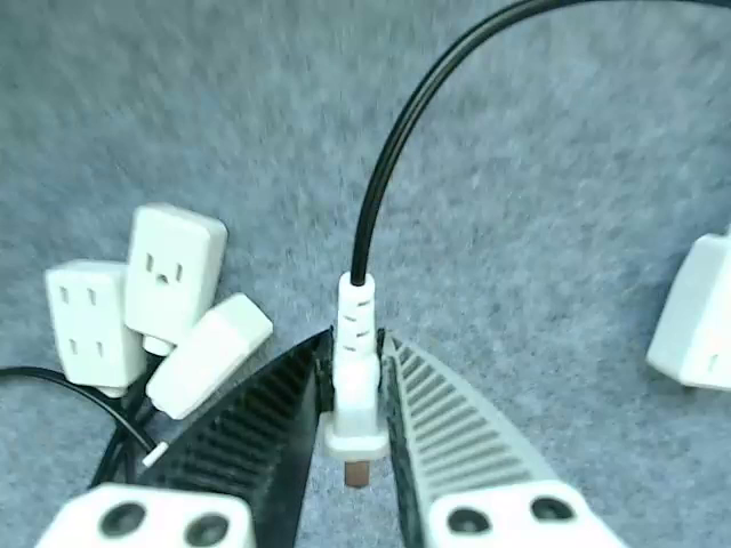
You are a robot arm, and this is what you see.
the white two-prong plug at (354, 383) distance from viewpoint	0.118m.
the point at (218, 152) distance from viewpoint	0.199m.
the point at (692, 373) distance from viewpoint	0.180m.
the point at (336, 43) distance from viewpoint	0.185m.
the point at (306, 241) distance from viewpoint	0.205m.
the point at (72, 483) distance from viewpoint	0.241m.
